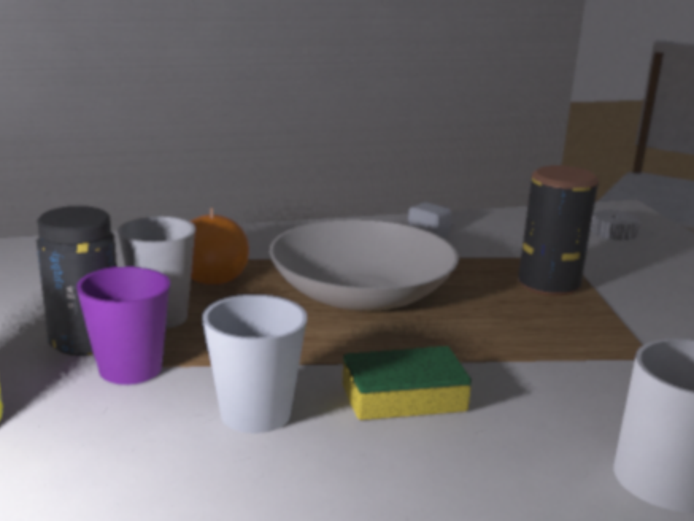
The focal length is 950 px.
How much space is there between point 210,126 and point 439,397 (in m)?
0.71

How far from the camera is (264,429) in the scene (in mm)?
728

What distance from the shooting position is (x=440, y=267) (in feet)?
3.22

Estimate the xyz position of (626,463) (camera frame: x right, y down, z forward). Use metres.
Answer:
(0.200, 0.145, 0.678)

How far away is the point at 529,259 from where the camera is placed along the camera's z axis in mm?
991

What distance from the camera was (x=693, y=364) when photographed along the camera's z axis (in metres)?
0.70

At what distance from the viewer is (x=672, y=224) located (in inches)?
48.01

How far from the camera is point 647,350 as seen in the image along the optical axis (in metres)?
0.69

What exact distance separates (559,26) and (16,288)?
2.910ft

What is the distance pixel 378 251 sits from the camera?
1040mm

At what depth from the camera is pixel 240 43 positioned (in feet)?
4.33

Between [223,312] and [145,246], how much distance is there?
141mm

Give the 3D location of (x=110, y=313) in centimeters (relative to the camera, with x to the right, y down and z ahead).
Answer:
(-18.9, 4.2, 75.1)

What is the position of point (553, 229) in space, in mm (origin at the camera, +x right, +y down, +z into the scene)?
(206, -30, 964)

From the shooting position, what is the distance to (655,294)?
1011 millimetres

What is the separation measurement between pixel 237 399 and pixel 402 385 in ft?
0.43
